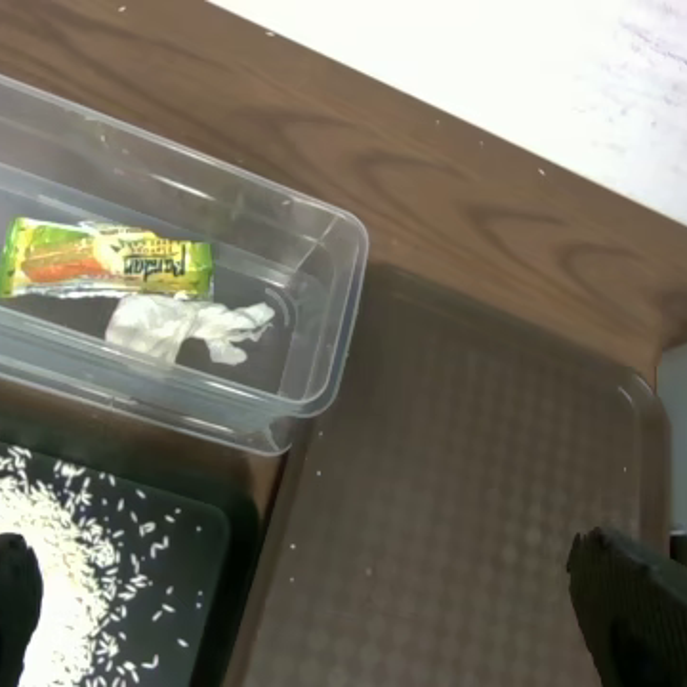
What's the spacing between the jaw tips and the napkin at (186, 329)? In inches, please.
12.5 inches
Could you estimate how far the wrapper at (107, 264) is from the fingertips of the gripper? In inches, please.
13.8 inches
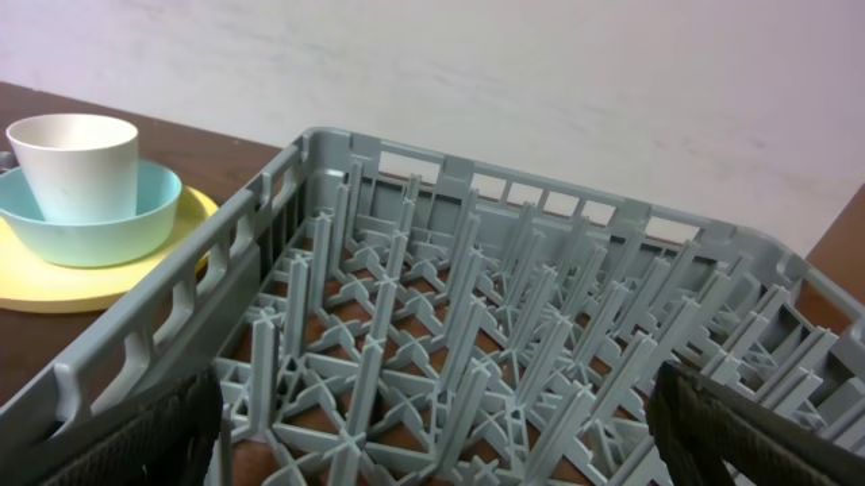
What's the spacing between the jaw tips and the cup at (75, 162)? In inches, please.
12.9 inches
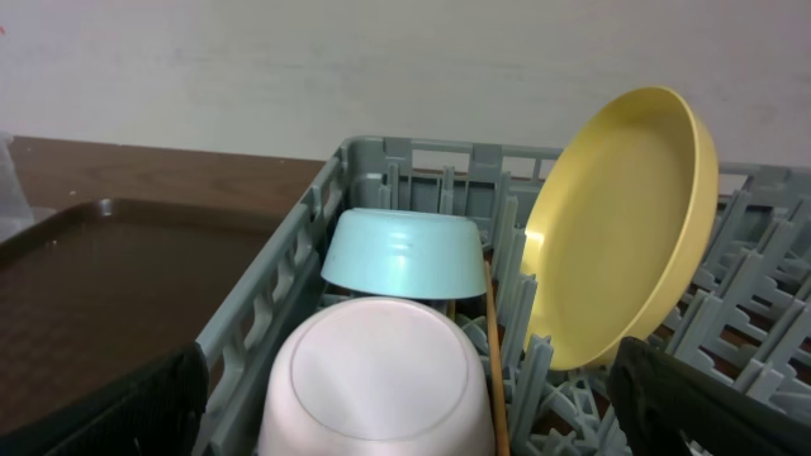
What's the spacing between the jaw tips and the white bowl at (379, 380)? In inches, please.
3.6 inches
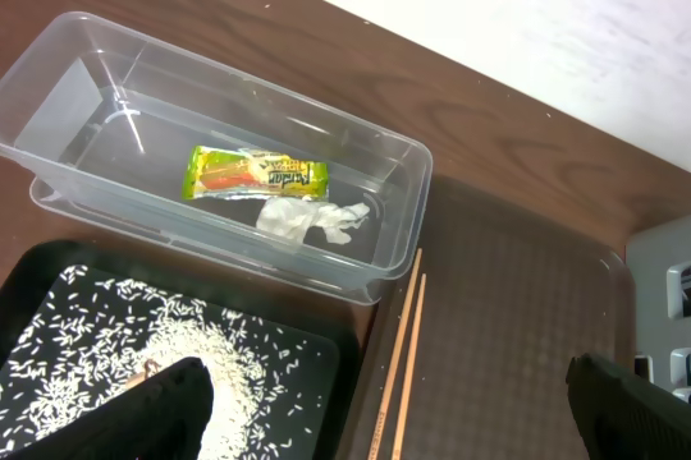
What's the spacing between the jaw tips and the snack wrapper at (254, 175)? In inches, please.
13.9 inches
